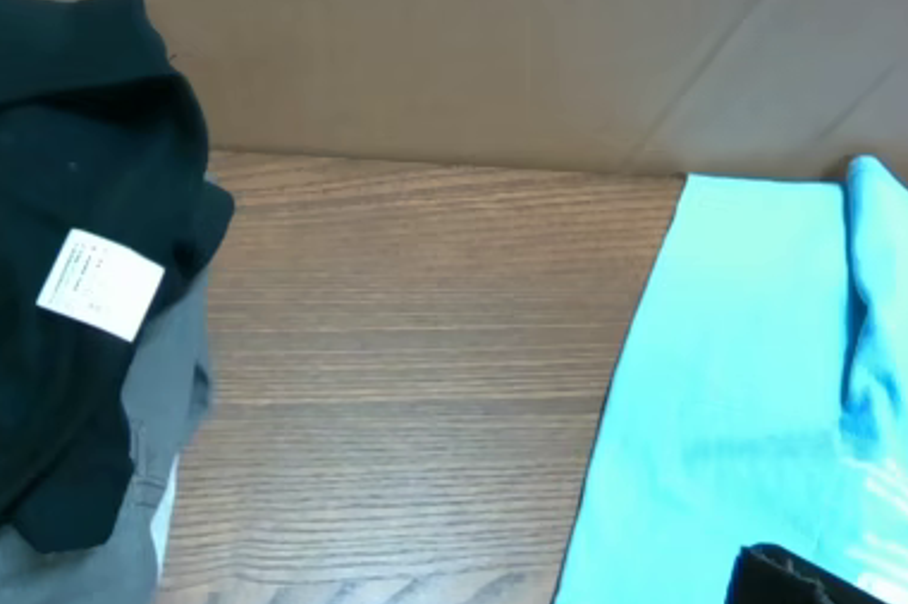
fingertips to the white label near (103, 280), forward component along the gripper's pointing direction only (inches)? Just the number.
5.6
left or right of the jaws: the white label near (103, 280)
left
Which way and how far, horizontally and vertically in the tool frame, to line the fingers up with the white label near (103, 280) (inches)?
3.1 left / 1.0 down
